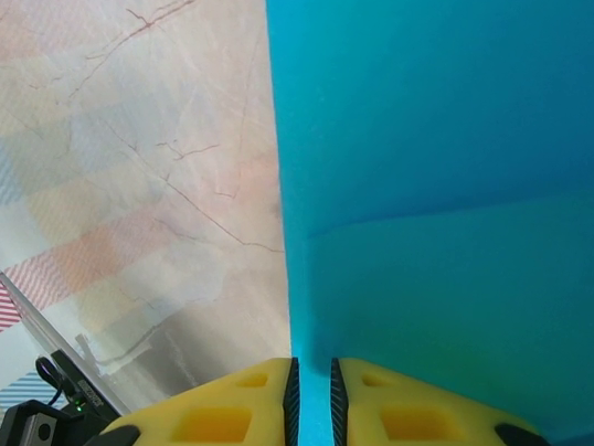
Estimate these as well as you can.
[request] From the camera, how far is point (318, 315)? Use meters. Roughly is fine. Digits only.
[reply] 0.09
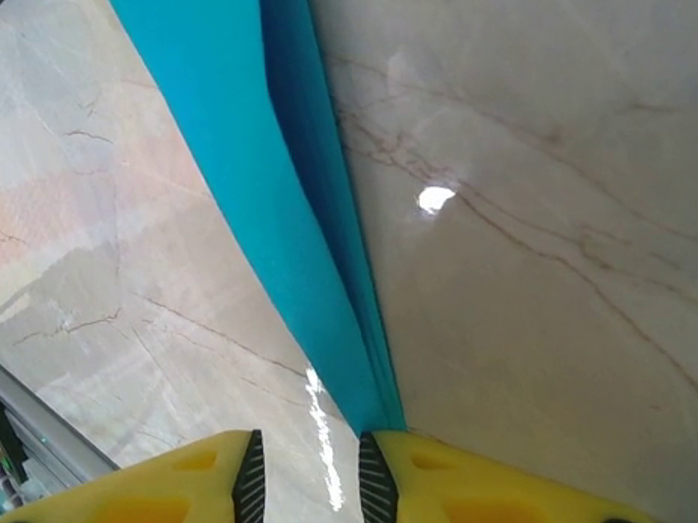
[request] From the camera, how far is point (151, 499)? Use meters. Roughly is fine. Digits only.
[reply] 0.07
